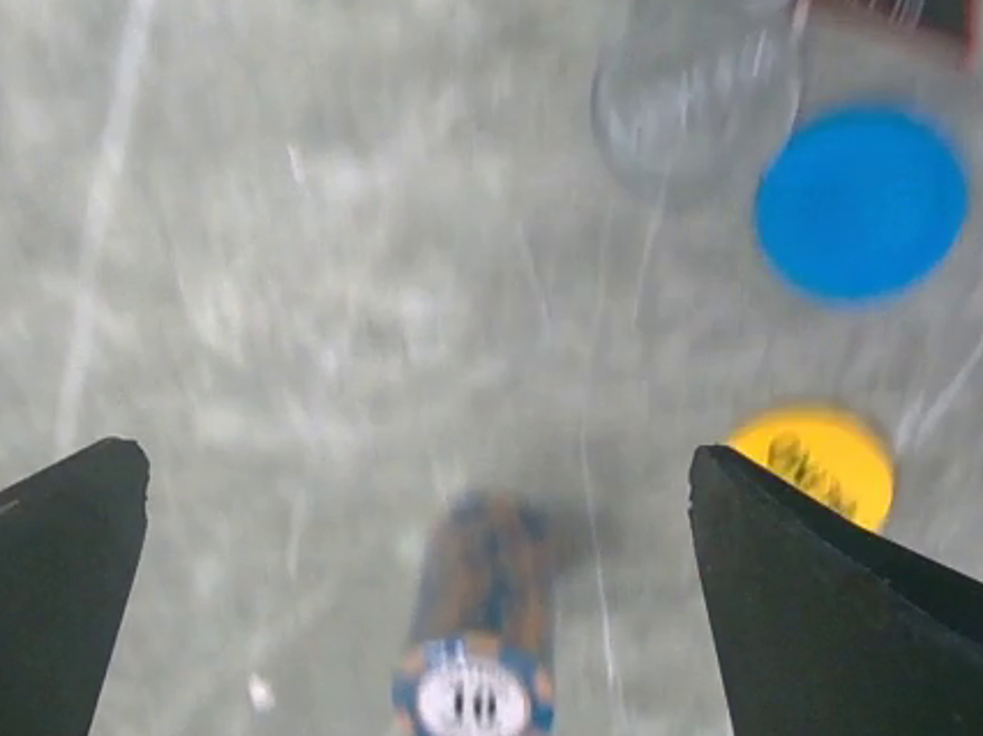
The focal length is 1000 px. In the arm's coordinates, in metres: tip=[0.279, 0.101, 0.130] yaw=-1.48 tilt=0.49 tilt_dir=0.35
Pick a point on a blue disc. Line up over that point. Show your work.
Blue disc: at (861, 194)
Where the gripper would land: (495, 218)
Offset right in the picture ≈ 0.091 m
Offset up in the picture ≈ 0.011 m
Picture right, in the arm's axes = (cos(yaw), sin(yaw)) = (cos(-1.48), sin(-1.48)) = (0.091, -0.996)
Picture up, in the arm's axes = (-sin(yaw), cos(yaw)) = (0.996, 0.091)
Move = offset right × picture right + offset up × picture up = 0.091 × (0.091, -0.996) + 0.011 × (0.996, 0.091) = (0.019, -0.090) m
Target = tip + move = (0.279, 0.101) + (0.019, -0.090) = (0.298, 0.011) m
Length of the move = √(0.019² + (-0.090)²) = 0.092 m
Lined up to begin with (within 0.02 m)? 0.092 ≥ 0.02, so no
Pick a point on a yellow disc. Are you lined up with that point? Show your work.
Yellow disc: at (815, 444)
Where the gripper would land: (495, 218)
Offset right in the picture ≈ 0.089 m
Offset up in the picture ≈ -0.059 m
Picture right, in the arm's axes = (cos(yaw), sin(yaw)) = (cos(-1.48), sin(-1.48)) = (0.091, -0.996)
Picture up, in the arm's axes = (-sin(yaw), cos(yaw)) = (0.996, 0.091)
Move = offset right × picture right + offset up × picture up = 0.089 × (0.091, -0.996) + (-0.059) × (0.996, 0.091) = (-0.051, -0.094) m
Target = tip + move = (0.279, 0.101) + (-0.051, -0.094) = (0.228, 0.007) m
Length of the move = √((-0.051)² + (-0.094)²) = 0.107 m
Lined up (within 0.02 m)? 0.107 ≥ 0.02, so no
